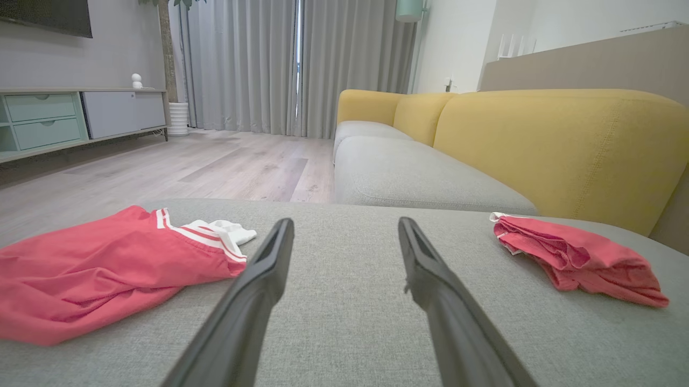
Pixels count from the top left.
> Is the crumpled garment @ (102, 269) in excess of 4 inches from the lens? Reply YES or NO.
YES.
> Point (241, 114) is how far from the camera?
Approximately 3.582 meters.
